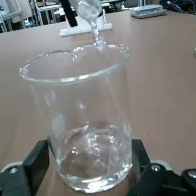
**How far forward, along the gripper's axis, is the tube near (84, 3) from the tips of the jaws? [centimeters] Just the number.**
9.4

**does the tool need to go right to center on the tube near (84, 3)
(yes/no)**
no

